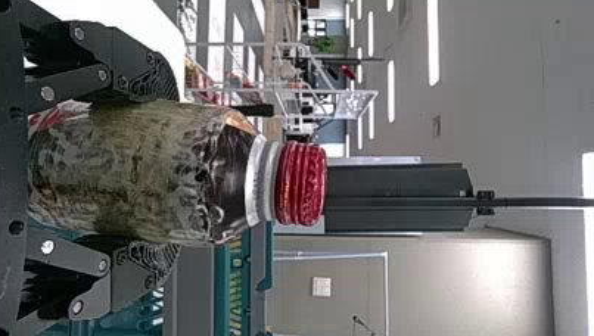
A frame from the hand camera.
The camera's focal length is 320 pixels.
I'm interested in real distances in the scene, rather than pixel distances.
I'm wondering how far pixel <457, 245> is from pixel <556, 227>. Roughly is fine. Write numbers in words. Sixty-five centimetres.
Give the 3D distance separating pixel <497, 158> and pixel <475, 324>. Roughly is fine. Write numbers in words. One hundred fifty-six centimetres.
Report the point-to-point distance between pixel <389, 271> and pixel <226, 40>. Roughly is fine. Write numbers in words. Three hundred forty centimetres.
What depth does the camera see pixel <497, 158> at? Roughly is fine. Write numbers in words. Two hundred ninety-nine centimetres.
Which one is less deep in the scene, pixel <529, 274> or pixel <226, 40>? Pixel <529, 274>.
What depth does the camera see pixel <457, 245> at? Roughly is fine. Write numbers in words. Two hundred twenty-five centimetres.
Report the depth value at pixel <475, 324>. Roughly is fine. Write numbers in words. Two hundred twenty centimetres.
